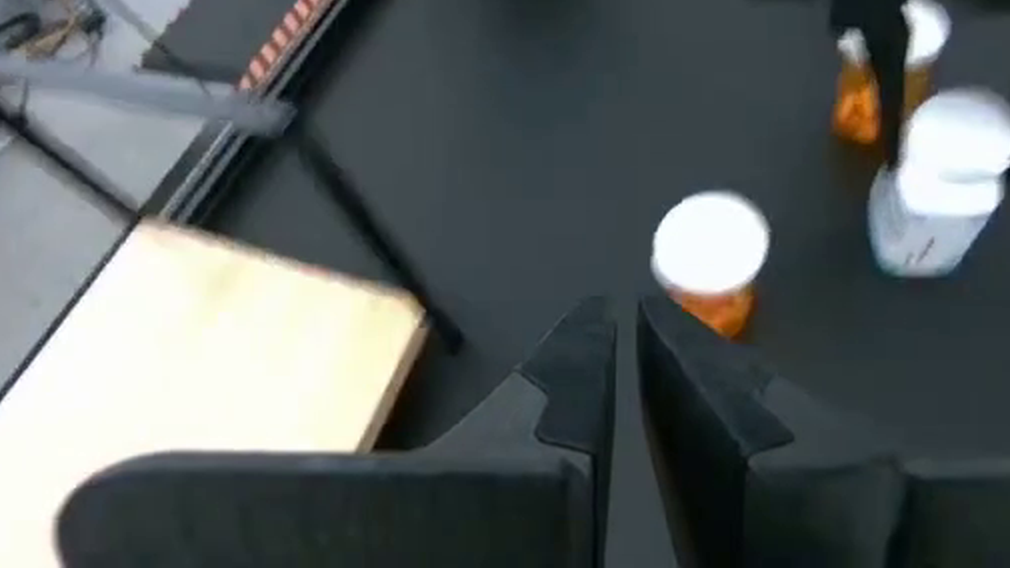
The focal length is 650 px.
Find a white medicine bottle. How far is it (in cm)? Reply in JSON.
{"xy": [939, 195], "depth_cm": 27.0}
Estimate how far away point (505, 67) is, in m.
0.452
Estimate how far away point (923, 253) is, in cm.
29.8
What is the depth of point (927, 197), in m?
0.272
